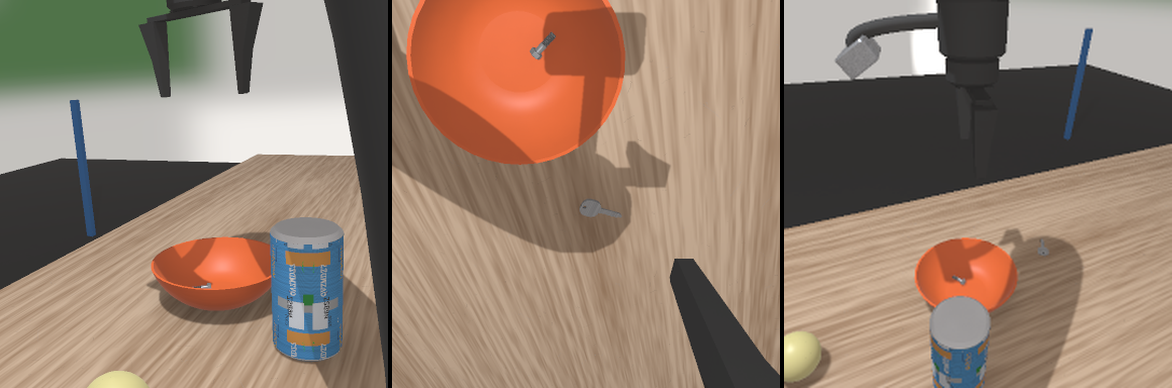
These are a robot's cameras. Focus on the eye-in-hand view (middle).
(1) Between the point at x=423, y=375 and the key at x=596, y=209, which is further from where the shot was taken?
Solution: point at x=423, y=375
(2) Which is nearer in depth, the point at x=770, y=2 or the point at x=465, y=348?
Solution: point at x=770, y=2
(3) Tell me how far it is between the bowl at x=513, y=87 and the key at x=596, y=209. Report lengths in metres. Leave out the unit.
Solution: 0.157
